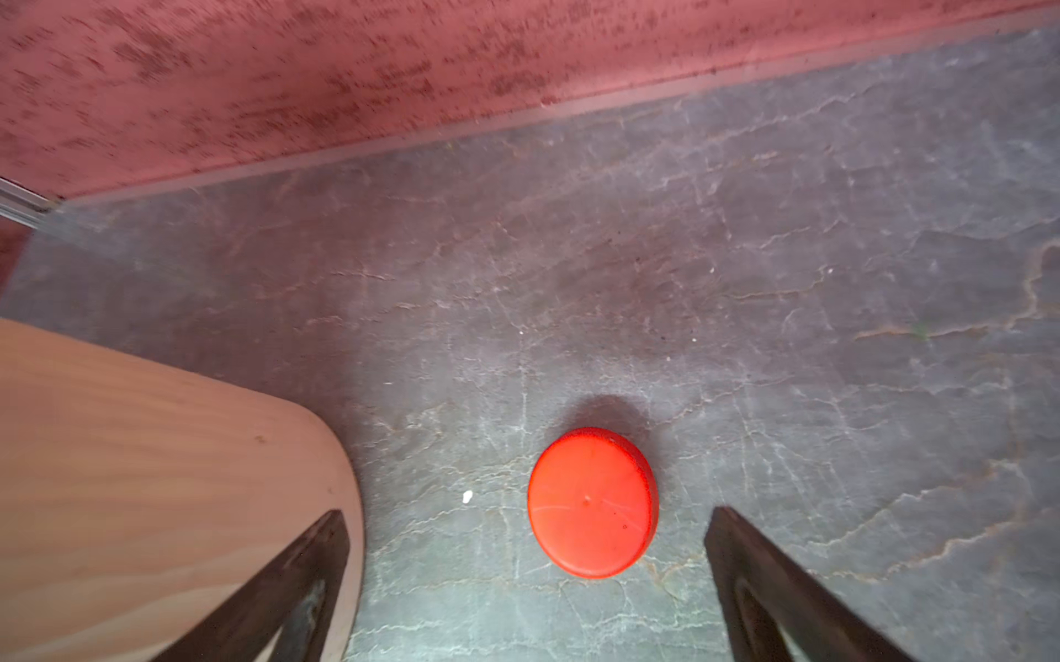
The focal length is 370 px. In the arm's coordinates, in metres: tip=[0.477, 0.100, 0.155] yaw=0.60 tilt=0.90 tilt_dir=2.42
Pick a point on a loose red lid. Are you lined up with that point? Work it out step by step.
Loose red lid: pixel (592, 503)
Spot straight below the gripper: (586, 516)
Gap right in the image ~ 0.003 m
Gap up in the image ~ 0.006 m
Image right, in the arm's axes = (cos(yaw), sin(yaw)) = (cos(0.60), sin(0.60)) = (0.825, 0.565)
Image up, in the arm's axes = (-sin(yaw), cos(yaw)) = (-0.565, 0.825)
Move = gap right * image right + gap up * image up = 0.003 * (0.825, 0.565) + 0.006 * (-0.565, 0.825) = (-0.001, 0.007) m
New position = tip + move = (0.477, 0.100) + (-0.001, 0.007) = (0.476, 0.107) m
Distance to move = sqrt((-0.001)**2 + 0.007**2) = 0.007 m
Lined up (within 0.02 m)? 0.007 < 0.02, so yes
